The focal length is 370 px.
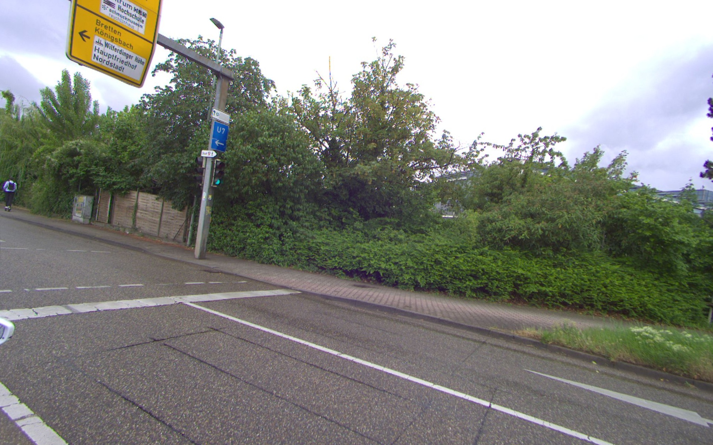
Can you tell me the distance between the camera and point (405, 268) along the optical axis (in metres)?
11.7

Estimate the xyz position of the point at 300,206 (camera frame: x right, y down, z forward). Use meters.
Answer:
(-2.11, -0.91, 13.30)

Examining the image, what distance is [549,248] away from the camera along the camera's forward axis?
11.6 m

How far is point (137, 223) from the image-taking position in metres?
17.2

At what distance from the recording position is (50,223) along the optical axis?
1789 centimetres

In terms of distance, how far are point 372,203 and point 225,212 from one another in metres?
6.06

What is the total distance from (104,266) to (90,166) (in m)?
11.9

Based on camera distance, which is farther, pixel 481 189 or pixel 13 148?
pixel 13 148

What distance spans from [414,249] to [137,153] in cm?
1383

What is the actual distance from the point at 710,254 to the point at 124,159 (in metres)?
25.7

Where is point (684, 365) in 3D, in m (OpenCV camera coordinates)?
(5.16, 2.02, 5.79)

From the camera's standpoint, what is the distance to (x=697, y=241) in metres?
10.5

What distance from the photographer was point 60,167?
18105 millimetres

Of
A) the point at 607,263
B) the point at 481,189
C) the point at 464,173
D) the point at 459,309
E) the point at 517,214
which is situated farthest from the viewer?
the point at 481,189

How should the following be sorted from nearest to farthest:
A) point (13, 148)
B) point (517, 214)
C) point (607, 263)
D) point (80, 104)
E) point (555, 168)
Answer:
point (607, 263)
point (517, 214)
point (555, 168)
point (80, 104)
point (13, 148)

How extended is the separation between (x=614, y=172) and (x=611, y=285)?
452 cm

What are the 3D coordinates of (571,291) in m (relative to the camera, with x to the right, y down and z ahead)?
(6.66, 1.77, 11.45)

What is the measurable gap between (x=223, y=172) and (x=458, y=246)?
8.06 metres

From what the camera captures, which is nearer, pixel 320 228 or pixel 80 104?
pixel 320 228

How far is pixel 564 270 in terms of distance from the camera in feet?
37.5

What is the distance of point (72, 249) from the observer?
11008mm

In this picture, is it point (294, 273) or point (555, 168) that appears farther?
point (555, 168)

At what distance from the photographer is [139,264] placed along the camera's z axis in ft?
32.3
